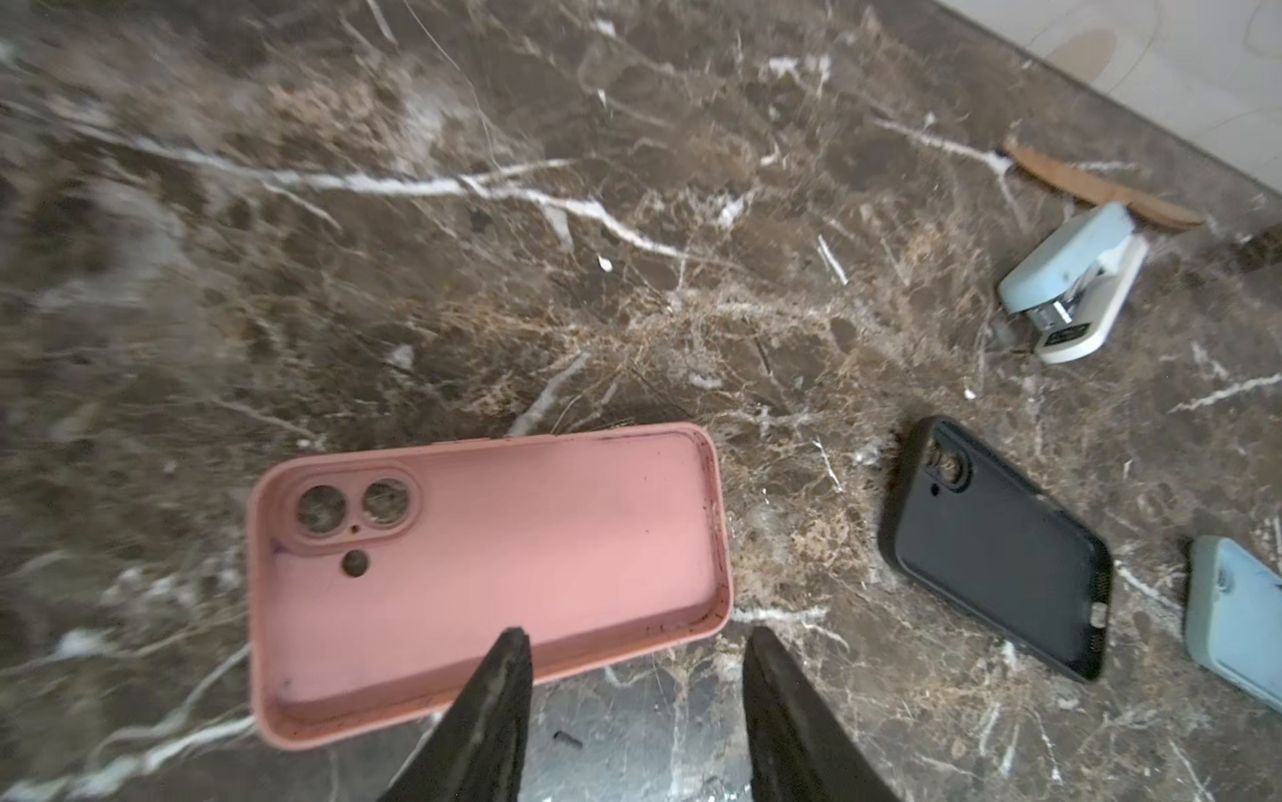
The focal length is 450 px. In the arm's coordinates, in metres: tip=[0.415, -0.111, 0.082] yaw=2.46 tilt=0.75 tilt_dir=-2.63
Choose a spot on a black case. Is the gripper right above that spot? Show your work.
Black case: pixel (977, 532)
Going straight down, the gripper lands at: (566, 598)
Gap right in the image ≈ 0.204 m
Gap up in the image ≈ 0.016 m
Image right, in the arm's axes = (cos(yaw), sin(yaw)) = (cos(2.46), sin(2.46)) = (-0.777, 0.630)
Image up, in the arm's axes = (-sin(yaw), cos(yaw)) = (-0.630, -0.777)
Move = gap right × image right + gap up × image up = 0.204 × (-0.777, 0.630) + 0.016 × (-0.630, -0.777) = (-0.169, 0.116) m
Target = tip + move = (0.415, -0.111) + (-0.169, 0.116) = (0.246, 0.005) m
Length of the move = √((-0.169)² + 0.116²) = 0.205 m
Lined up (within 0.02 m)? 0.205 ≥ 0.02, so no
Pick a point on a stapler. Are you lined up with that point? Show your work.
Stapler: pixel (1070, 285)
Going straight down, the gripper lands at: (566, 598)
Gap right in the image ≈ 0.258 m
Gap up in the image ≈ 0.134 m
Image right, in the arm's axes = (cos(yaw), sin(yaw)) = (cos(2.46), sin(2.46)) = (-0.777, 0.630)
Image up, in the arm's axes = (-sin(yaw), cos(yaw)) = (-0.630, -0.777)
Move = gap right × image right + gap up × image up = 0.258 × (-0.777, 0.630) + 0.134 × (-0.630, -0.777) = (-0.285, 0.058) m
Target = tip + move = (0.415, -0.111) + (-0.285, 0.058) = (0.130, -0.053) m
Length of the move = √((-0.285)² + 0.058²) = 0.291 m
Lined up (within 0.02 m)? 0.291 ≥ 0.02, so no
